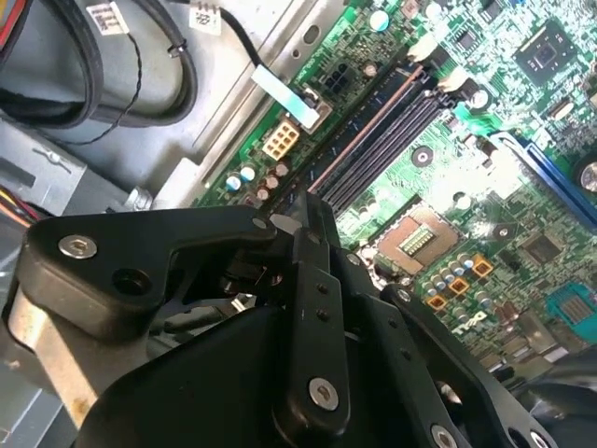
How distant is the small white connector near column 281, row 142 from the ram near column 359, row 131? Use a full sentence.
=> distance from the ram near column 359, row 131 to the small white connector near column 281, row 142 is roughly 4.3 centimeters
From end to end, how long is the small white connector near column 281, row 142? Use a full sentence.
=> The overall length of the small white connector near column 281, row 142 works out to 2.0 centimeters.
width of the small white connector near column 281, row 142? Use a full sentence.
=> The real-world width of the small white connector near column 281, row 142 is close to 1.2 centimeters.
